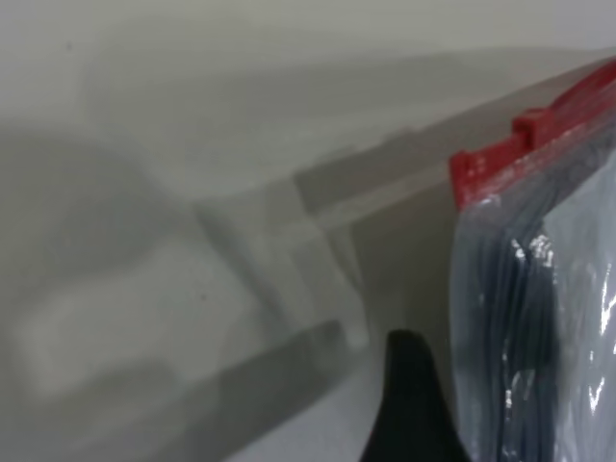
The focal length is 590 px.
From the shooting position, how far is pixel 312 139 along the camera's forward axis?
6.08 inches

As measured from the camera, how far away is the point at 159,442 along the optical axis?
126 millimetres

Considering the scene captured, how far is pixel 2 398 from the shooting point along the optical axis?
0.108m

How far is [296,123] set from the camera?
0.152 metres

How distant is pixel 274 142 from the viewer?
147 mm

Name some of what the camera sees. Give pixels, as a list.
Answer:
- zipper (526, 145)

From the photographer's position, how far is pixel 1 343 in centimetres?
10.8
